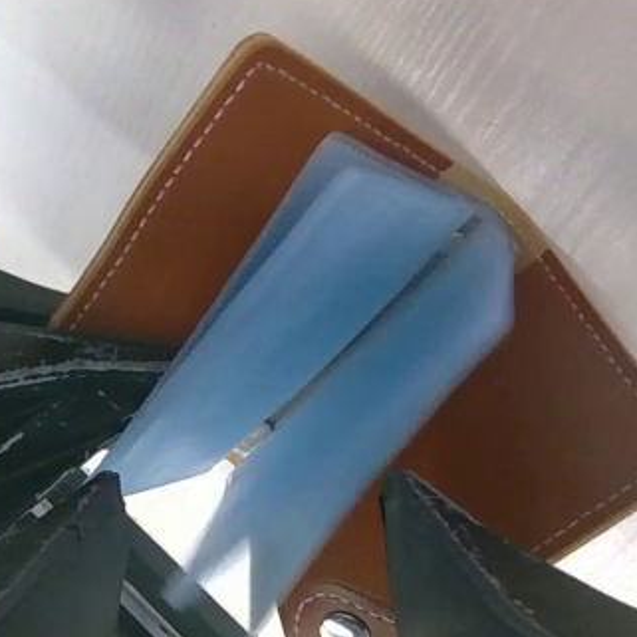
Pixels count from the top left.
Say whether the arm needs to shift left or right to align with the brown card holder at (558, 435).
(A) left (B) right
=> B
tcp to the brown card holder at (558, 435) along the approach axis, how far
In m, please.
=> 0.013 m.
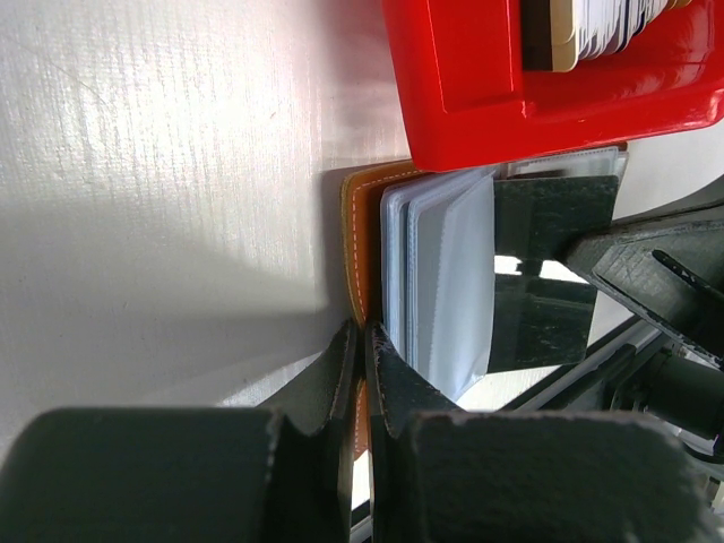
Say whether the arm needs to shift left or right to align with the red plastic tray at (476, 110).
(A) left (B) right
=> B
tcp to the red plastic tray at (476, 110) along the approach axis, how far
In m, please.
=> 0.008 m.
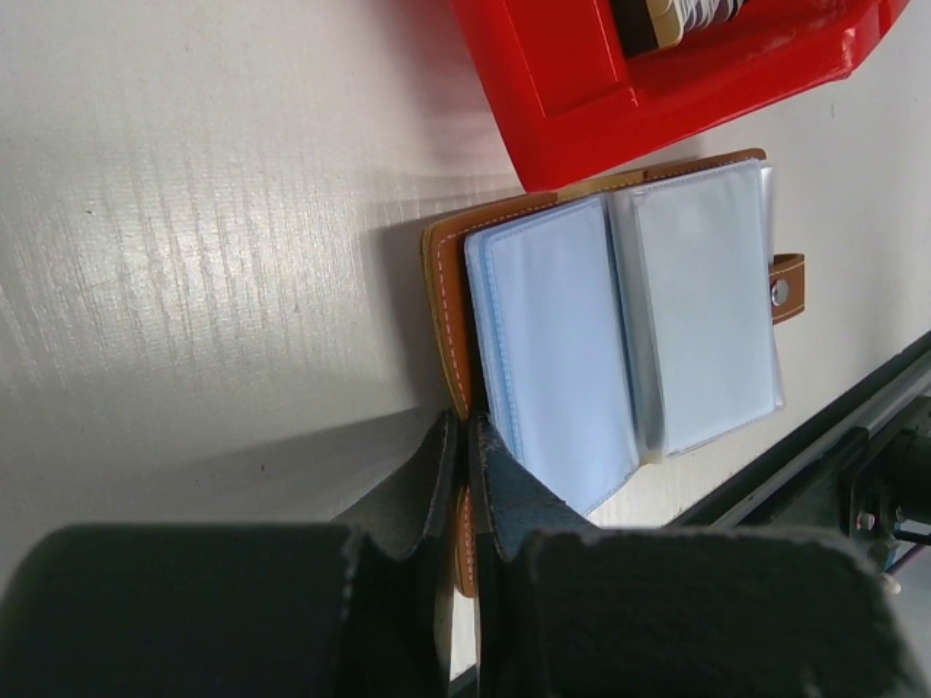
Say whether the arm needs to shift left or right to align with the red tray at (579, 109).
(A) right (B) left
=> A
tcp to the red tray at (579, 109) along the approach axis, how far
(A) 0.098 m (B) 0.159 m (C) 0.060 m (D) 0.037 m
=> D
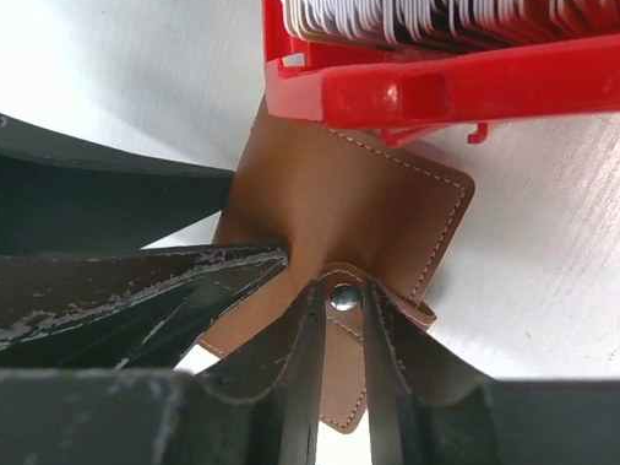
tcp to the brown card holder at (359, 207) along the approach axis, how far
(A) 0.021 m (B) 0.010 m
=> A
